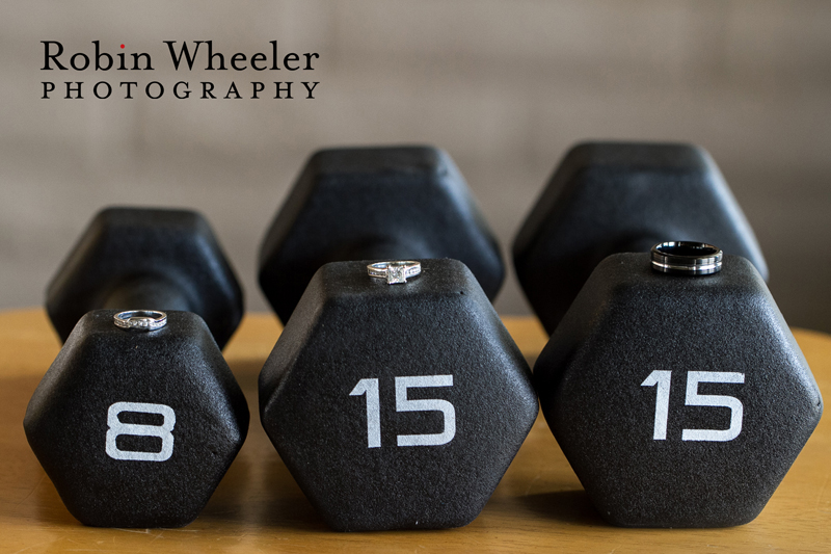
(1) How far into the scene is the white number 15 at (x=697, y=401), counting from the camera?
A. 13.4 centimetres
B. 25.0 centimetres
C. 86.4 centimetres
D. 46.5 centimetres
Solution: D
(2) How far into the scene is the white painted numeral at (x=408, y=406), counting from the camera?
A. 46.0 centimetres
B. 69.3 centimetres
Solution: A
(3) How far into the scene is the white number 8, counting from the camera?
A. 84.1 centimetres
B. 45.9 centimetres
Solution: B
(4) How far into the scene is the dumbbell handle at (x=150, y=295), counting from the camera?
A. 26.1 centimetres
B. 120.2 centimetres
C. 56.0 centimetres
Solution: C
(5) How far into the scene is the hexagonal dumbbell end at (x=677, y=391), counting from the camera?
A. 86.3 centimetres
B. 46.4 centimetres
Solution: B
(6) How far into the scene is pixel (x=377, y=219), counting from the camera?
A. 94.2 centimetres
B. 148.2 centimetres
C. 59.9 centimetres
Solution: C
